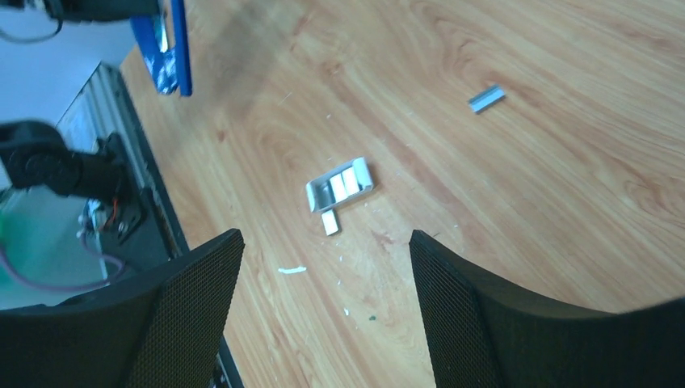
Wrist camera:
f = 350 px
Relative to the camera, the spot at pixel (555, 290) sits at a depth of 23 cm.
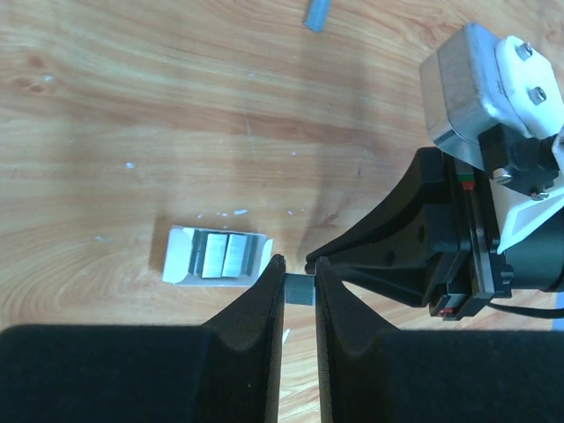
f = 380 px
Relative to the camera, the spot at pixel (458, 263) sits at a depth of 17 cm.
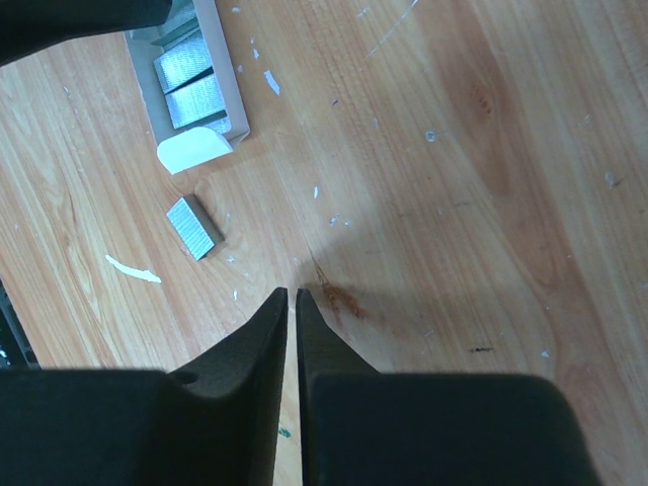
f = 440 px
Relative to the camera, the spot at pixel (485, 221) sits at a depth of 12 cm.
